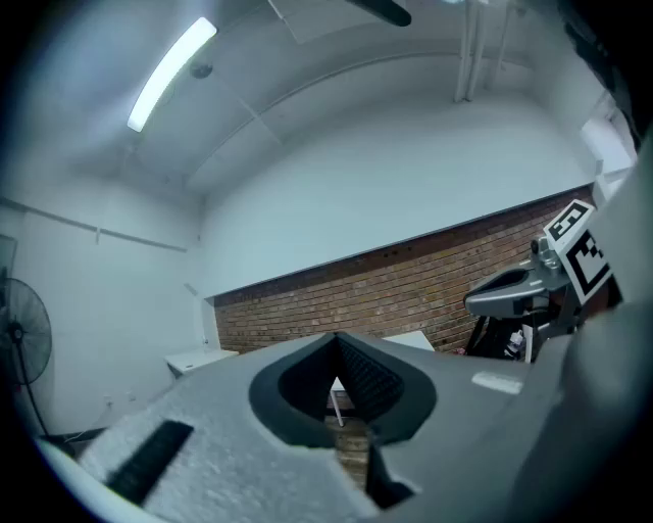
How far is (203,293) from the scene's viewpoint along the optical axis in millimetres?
1744

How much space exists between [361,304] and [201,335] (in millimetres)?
2082

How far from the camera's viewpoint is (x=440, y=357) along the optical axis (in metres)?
0.062

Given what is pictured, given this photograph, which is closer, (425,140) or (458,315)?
(458,315)

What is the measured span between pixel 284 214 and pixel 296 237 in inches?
11.60

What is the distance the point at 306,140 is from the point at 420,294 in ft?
6.246

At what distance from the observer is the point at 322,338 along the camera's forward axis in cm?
9.8

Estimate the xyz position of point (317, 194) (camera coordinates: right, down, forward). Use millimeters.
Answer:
(-109, -578, 1298)

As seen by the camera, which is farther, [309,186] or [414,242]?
[309,186]

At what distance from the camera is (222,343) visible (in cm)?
168.9

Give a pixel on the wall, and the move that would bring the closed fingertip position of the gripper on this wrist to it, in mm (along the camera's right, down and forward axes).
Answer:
[408, 291], offset (581, 186, 962)

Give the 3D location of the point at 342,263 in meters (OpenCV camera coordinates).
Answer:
(0.102, 0.027, 1.290)

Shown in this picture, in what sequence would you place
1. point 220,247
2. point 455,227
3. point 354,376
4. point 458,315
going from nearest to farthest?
point 354,376, point 458,315, point 455,227, point 220,247

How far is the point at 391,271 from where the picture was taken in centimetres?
114.1

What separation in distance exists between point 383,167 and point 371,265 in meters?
0.821

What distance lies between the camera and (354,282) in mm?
1230

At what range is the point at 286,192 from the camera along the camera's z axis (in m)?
1.431

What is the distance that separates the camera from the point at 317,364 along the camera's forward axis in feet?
0.273
